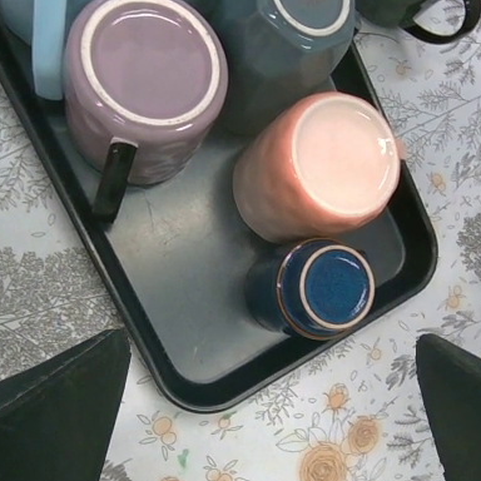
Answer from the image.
(1) From the camera's view, the space between the pink mug @ (320,172) and the purple mug @ (144,59) lies on which side of the purple mug @ (144,59), right or left?
Solution: right
(2) If every pixel's x is replaced by image width minus x, does the purple mug @ (144,59) then sit to the left or right of the pink mug @ (320,172)?
Solution: right
